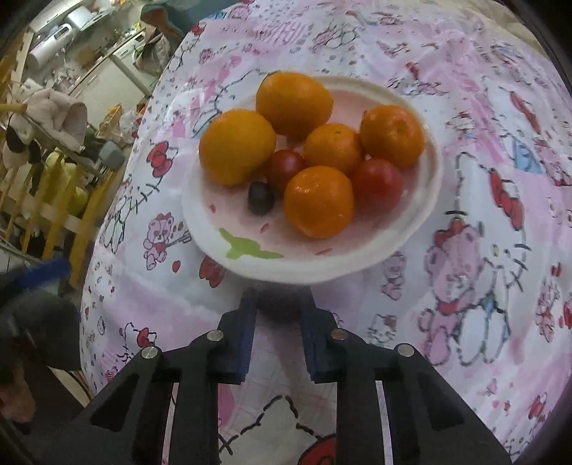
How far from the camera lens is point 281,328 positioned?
127 mm

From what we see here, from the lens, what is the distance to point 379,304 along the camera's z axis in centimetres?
11.2

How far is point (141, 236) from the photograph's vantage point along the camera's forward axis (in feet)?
0.57

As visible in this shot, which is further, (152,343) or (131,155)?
(131,155)

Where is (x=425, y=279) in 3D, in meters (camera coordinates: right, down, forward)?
(0.084, 0.024, 0.103)

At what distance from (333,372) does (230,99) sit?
0.27m

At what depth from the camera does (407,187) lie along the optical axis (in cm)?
11.7

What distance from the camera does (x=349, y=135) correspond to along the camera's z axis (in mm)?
128

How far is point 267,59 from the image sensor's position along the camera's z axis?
0.776 feet

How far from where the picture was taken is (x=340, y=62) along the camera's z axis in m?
0.18

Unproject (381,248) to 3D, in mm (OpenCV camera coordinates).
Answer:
(52, 5, 102)

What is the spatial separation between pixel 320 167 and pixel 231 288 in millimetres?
97

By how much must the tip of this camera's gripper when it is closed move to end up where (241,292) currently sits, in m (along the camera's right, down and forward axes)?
(-0.025, -0.001, 0.013)

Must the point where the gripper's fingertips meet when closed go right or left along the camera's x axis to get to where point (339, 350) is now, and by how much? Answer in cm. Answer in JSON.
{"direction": "right", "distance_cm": 2.2}

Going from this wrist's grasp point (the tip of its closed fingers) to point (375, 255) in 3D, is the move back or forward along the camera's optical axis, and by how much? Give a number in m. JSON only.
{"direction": "back", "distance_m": 0.029}

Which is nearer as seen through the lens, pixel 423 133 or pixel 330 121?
pixel 423 133

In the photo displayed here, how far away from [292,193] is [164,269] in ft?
0.40

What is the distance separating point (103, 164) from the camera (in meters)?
1.39

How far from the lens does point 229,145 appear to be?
5.37 inches

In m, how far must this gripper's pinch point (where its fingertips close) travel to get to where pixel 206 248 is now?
0.06

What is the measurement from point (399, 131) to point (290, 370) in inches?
6.13

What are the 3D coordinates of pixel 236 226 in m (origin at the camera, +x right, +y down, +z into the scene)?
(-0.029, -0.009, 0.158)

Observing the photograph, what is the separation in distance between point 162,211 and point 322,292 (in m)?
0.16

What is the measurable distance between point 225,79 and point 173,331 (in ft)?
0.96

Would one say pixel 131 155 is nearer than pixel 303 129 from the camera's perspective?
No

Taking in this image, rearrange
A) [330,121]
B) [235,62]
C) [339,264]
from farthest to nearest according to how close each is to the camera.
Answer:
[235,62] > [330,121] > [339,264]

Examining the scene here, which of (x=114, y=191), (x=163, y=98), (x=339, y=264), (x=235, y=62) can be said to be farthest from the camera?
(x=114, y=191)
